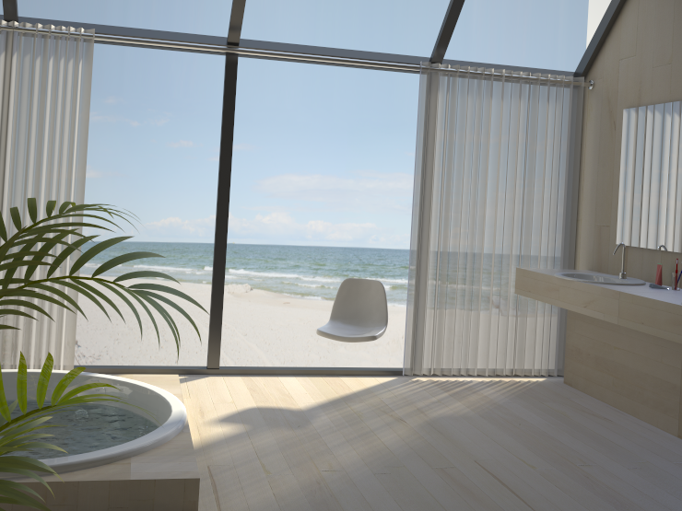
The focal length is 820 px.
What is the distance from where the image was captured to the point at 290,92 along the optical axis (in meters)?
15.4

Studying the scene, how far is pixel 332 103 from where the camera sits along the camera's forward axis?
15.5 meters

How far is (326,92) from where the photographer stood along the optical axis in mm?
15465

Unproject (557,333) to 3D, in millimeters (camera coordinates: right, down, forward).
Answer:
(1484, 533, 5700)

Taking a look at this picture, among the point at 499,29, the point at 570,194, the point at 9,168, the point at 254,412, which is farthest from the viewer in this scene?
the point at 499,29

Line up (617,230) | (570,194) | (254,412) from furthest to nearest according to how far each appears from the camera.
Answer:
(570,194) > (617,230) > (254,412)

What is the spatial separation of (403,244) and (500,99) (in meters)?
10.3

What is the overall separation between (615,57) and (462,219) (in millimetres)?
1475

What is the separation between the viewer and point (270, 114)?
1539 cm

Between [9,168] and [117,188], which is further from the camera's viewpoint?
[117,188]

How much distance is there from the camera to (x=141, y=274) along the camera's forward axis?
159 centimetres

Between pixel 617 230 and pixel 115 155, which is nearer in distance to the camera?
pixel 617 230

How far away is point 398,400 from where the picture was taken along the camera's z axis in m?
4.93

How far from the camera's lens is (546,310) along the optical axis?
5.71 meters

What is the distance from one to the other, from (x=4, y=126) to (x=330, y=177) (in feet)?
36.2

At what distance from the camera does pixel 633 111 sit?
5.10m

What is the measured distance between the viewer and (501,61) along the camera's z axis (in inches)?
606

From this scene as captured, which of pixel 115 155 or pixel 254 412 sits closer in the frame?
pixel 254 412

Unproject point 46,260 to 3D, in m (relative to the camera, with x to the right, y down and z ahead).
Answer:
(-1.75, 0.03, 4.84)

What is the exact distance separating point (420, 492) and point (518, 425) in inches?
49.7

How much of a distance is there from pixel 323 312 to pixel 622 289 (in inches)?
454

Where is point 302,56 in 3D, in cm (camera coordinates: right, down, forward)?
(-24, -126, 509)

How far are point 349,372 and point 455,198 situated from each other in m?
1.35
